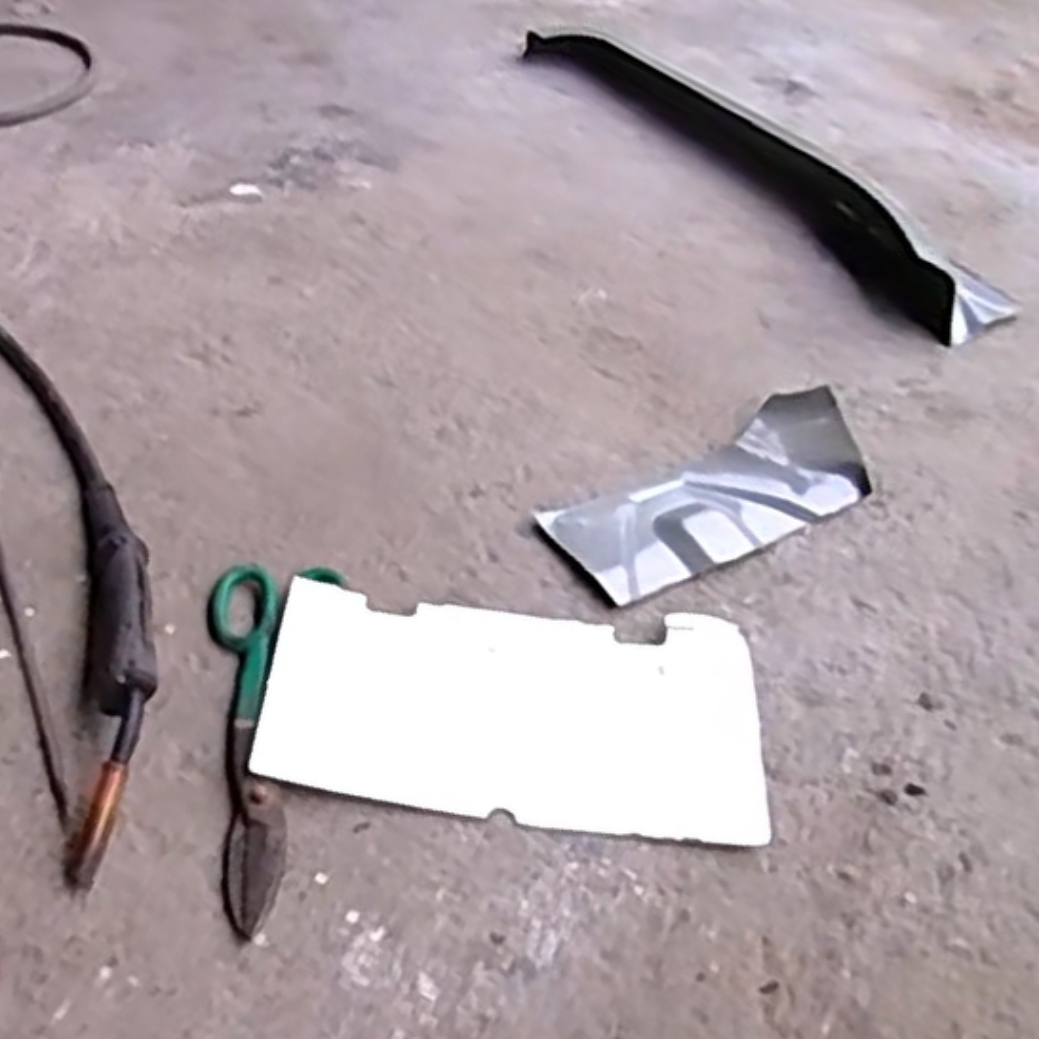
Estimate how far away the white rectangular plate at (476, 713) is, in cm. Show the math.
Edge pixels: (264, 690), (759, 735)
Actual size ≈ 35.7 cm
Size in the image = √((759 - 264)² + (735 - 690)²) = 497 px
Focal length ≈ 1160 px
Depth = focal length × actual size / size in the image = 1160 × 35.7 / 497 = 83.3 cm
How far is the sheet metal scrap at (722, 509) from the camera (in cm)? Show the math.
Edge pixels: (572, 564), (848, 429)
Actual size ≈ 26.5 cm
Size in the image = √((848 - 572)² + (564 - 429)²) = 307 px
Depth = focal length × actual size / size in the image = 1160 × 26.5 / 307 = 100.1 cm
